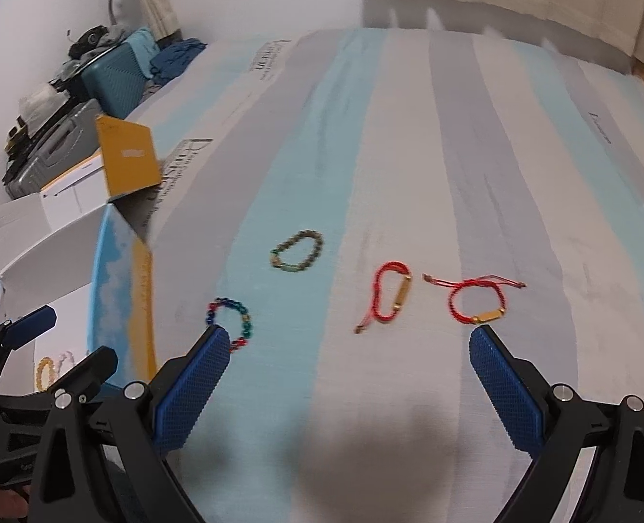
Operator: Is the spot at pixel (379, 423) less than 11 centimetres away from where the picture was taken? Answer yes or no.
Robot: No
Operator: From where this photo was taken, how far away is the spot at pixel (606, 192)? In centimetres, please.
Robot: About 34.7 centimetres
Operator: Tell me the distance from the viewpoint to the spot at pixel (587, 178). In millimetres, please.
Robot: About 373 millimetres
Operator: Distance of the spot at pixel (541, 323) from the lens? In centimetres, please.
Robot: About 26.5 centimetres
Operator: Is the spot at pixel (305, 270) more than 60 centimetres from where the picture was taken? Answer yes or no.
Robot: No
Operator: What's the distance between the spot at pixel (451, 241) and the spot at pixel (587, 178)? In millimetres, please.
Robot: About 352 millimetres
